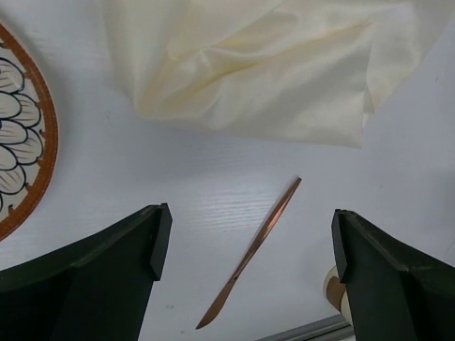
- claw tip to the patterned plate located at (10, 122) distance: 22.4 centimetres
